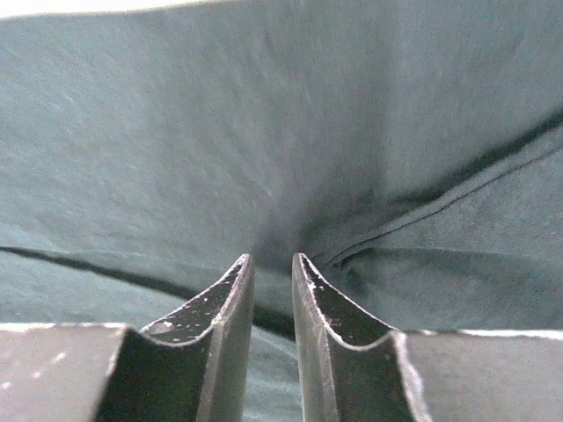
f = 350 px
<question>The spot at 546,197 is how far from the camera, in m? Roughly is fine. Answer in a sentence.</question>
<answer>The spot at 546,197 sits 0.12 m from the camera.</answer>
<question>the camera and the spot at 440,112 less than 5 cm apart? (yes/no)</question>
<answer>no</answer>
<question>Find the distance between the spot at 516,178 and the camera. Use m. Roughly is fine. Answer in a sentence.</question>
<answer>Seen from the camera, the spot at 516,178 lies at a depth of 0.12 m.</answer>
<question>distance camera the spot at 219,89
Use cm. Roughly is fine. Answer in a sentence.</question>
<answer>Along the camera's viewing axis, the spot at 219,89 is 14 cm out.</answer>
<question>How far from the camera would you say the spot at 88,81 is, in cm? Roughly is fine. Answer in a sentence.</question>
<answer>The spot at 88,81 appears at a camera distance of 15 cm.</answer>
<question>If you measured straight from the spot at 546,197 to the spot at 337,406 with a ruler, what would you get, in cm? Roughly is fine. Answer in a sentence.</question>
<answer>The actual distance between the spot at 546,197 and the spot at 337,406 is close to 11 cm.</answer>
